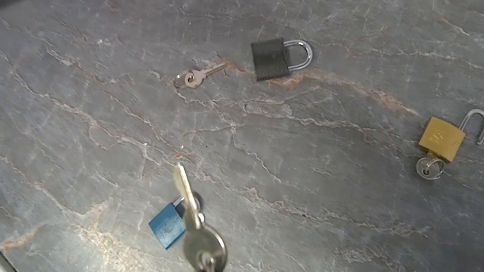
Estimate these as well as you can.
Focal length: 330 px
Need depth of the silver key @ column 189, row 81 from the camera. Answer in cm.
About 30.6 centimeters.
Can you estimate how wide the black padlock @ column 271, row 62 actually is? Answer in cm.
Probably around 3.1 centimeters.
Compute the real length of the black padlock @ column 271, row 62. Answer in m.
Estimated 0.054 meters.
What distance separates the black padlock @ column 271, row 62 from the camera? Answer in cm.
I'd say 28.6 centimeters.
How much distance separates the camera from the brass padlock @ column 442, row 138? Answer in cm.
About 25.0 centimeters.
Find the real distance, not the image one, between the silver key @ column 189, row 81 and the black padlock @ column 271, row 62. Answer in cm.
Best guess: 7.6 centimeters.
